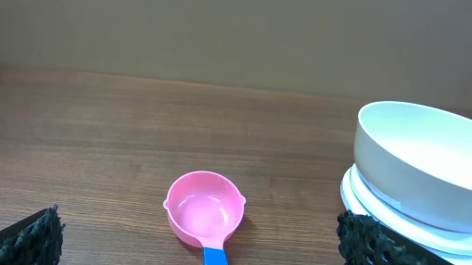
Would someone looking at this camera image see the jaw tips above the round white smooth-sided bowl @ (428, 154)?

No.

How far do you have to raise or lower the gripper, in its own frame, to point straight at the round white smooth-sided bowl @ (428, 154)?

Move 127 mm down.

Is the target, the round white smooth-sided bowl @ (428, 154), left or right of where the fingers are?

My answer: right.

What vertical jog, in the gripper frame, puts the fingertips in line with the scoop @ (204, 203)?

Go 145 mm down.

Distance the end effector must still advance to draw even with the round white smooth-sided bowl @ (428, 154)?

About 244 mm.

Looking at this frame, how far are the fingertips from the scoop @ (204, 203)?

approx 228 mm

